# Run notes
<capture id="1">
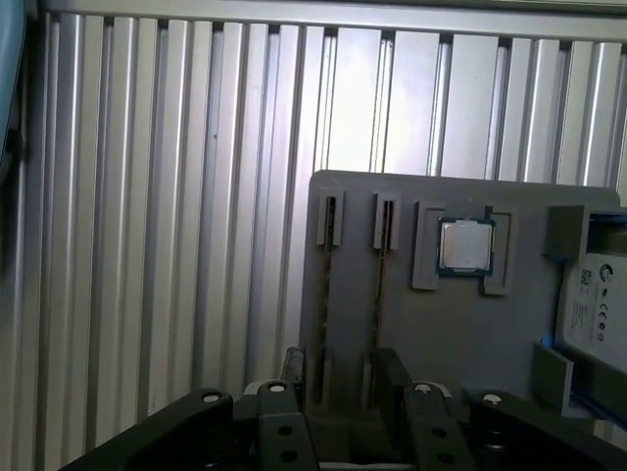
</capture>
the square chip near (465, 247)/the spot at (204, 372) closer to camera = square chip near (465, 247)
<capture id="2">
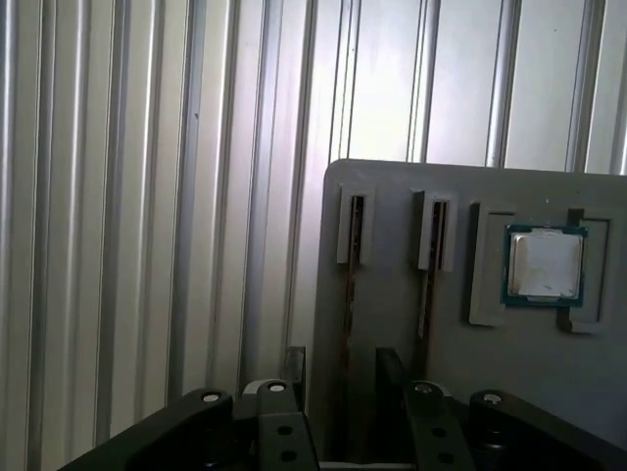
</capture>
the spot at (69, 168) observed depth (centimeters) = 20
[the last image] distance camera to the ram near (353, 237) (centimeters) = 18
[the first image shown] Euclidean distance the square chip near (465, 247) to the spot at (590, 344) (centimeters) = 9
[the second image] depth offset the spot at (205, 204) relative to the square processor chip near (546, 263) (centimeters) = 3
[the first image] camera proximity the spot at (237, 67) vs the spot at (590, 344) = spot at (590, 344)
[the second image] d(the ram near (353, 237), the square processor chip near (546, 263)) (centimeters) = 9
